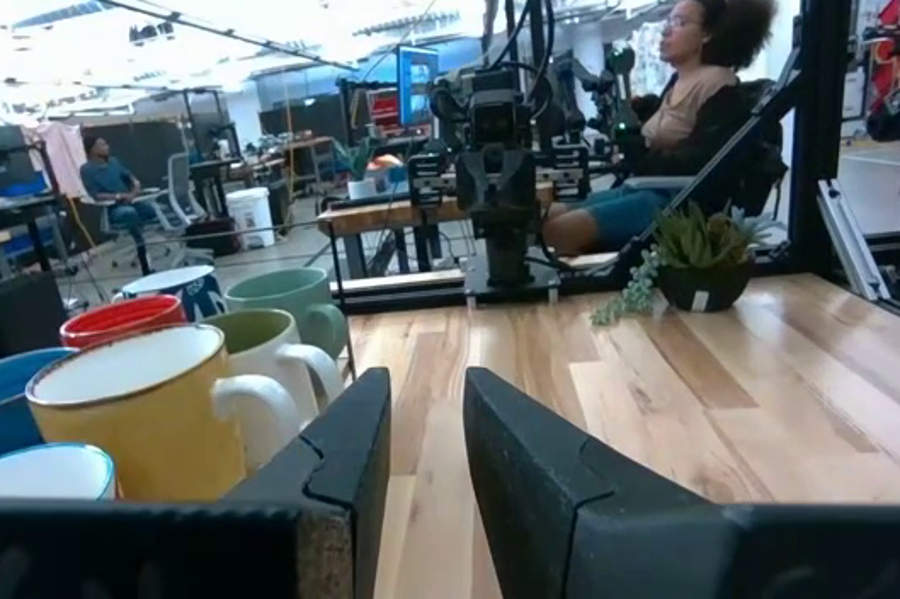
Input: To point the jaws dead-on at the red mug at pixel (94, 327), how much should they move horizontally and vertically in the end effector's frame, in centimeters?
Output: left by 22.4cm / down by 10.3cm
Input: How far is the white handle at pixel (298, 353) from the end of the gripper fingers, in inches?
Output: 9.6in
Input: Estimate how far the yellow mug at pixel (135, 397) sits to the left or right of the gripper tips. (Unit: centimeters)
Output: left by 12.0cm
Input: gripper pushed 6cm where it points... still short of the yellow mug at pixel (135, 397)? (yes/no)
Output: yes
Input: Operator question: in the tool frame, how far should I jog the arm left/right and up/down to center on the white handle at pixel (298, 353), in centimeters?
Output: left by 6.4cm / down by 9.5cm
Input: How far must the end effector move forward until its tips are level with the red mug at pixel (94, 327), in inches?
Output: 10.8in
